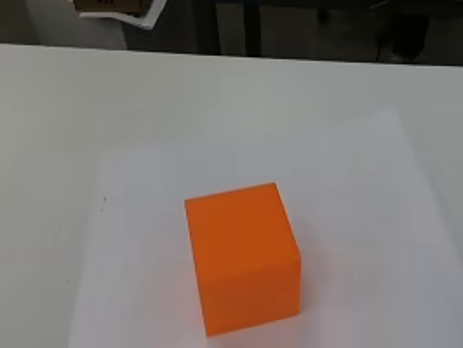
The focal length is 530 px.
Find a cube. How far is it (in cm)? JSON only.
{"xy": [244, 256], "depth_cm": 41.9}
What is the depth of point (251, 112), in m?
0.676
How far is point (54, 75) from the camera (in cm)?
75.0
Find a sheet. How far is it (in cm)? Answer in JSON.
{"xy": [376, 227], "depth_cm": 53.6}
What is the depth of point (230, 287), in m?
0.418
